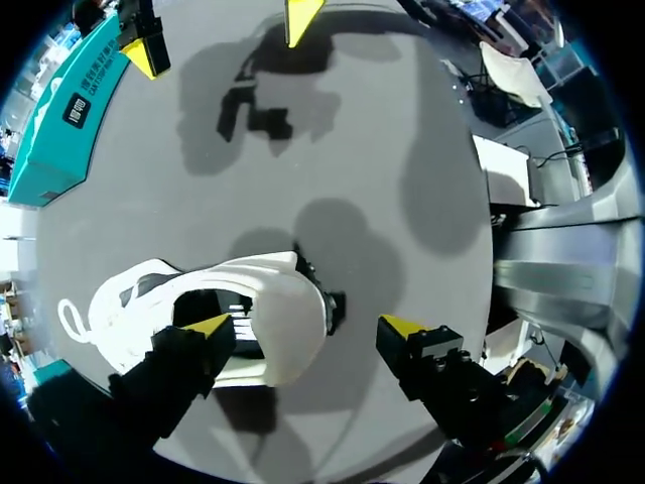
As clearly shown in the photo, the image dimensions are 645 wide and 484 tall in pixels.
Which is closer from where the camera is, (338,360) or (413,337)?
(413,337)

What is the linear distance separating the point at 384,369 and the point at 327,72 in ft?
1.213

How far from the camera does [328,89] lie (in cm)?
20.9

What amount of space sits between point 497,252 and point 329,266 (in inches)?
22.50

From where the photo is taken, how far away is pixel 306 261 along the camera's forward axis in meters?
0.203

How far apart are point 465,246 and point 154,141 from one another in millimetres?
413

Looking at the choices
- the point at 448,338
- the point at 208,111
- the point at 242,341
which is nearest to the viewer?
the point at 448,338

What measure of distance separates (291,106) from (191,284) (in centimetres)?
20.8

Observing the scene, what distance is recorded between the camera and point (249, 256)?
0.200 meters

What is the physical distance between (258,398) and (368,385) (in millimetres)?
130

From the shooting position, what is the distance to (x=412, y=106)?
0.216m

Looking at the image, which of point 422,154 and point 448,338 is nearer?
point 448,338

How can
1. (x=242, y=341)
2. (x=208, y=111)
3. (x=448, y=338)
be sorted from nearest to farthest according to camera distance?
(x=448, y=338) → (x=242, y=341) → (x=208, y=111)

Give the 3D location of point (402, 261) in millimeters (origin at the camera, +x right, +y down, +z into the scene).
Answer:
(91, 21, 209)

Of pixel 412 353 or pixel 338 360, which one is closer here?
pixel 412 353

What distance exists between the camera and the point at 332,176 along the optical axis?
0.679ft

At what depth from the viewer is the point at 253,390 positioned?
195 millimetres

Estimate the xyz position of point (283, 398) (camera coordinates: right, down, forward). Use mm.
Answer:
(-37, 183, 197)

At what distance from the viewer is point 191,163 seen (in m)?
0.197

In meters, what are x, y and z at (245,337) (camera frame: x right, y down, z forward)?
(-0.055, 0.076, 0.151)

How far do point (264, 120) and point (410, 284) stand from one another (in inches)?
9.41

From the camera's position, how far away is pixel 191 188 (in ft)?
0.647

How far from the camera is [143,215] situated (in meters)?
0.192
